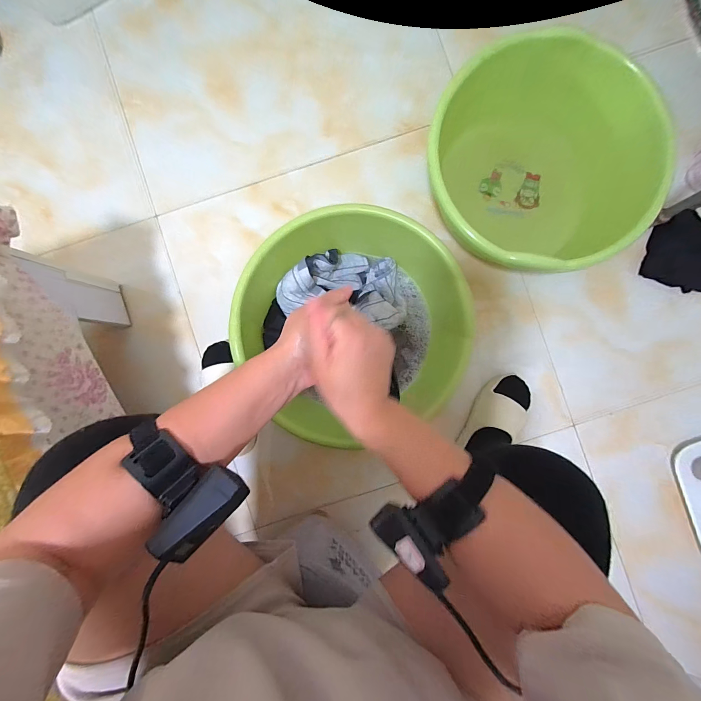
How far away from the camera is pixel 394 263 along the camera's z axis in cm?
68.8

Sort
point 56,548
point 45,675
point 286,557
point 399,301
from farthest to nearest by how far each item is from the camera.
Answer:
point 399,301 > point 286,557 > point 56,548 > point 45,675

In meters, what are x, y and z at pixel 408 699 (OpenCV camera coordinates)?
(0.035, 0.210, 0.186)

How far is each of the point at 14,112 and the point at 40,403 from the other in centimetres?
81.0

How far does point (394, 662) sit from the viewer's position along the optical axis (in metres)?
0.219

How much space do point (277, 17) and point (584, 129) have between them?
77.5 centimetres

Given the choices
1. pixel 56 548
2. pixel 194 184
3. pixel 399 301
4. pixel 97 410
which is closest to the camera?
pixel 56 548

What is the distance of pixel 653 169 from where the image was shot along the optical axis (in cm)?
55.3

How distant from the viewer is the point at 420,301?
2.336ft

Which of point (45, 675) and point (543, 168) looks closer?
point (45, 675)

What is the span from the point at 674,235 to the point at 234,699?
1.082 m

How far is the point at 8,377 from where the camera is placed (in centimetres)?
41.3

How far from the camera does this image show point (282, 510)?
742mm

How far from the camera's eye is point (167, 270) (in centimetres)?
75.5

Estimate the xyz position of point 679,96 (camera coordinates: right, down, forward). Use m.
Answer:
(0.839, -0.648, 0.791)

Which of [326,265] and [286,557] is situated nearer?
[286,557]

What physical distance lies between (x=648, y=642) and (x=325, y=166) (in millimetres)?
869

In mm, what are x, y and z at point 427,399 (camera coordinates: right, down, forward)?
(145, 93, 588)

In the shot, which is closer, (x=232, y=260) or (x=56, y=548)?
(x=56, y=548)

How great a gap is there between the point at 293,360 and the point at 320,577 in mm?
380

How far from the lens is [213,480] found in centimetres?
24.2

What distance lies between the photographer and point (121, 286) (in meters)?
0.754

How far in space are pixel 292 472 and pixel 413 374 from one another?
0.379 metres
